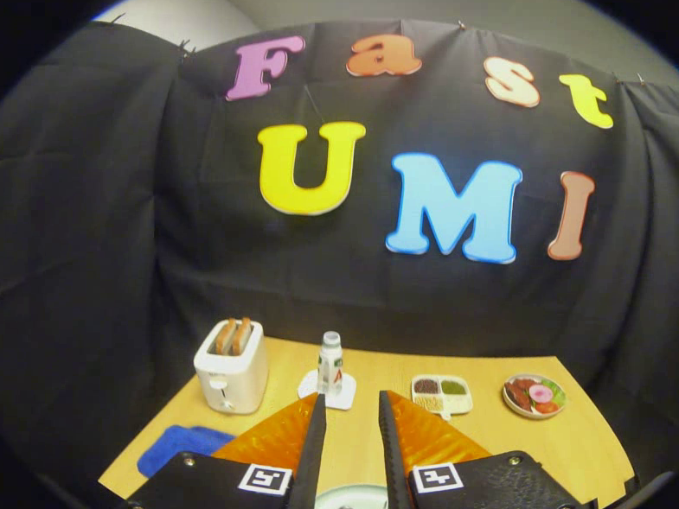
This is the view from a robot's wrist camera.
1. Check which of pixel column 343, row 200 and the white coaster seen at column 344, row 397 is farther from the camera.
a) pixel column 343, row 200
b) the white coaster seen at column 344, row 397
a
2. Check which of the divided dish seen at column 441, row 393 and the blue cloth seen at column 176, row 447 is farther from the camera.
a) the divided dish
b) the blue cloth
a
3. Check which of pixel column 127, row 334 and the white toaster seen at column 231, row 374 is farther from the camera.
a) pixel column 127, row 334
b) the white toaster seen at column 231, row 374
a
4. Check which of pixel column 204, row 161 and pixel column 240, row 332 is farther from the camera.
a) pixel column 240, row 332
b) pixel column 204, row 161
b
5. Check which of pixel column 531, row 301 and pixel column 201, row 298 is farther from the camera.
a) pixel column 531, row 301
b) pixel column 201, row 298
b
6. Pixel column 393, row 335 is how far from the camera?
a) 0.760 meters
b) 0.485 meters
a
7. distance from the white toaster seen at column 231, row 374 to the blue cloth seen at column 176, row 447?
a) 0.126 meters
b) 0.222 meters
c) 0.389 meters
b
